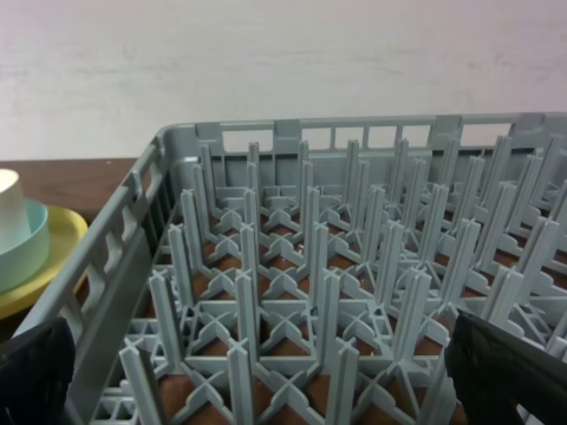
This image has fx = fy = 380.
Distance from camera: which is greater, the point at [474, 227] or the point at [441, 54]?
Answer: the point at [441, 54]
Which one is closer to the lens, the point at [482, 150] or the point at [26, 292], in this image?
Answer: the point at [26, 292]
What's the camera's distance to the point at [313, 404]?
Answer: 25.0 centimeters
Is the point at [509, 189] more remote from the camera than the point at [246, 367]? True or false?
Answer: true
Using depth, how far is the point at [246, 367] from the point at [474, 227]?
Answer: 18.5 centimeters
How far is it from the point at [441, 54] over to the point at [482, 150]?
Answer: 16.4 centimeters
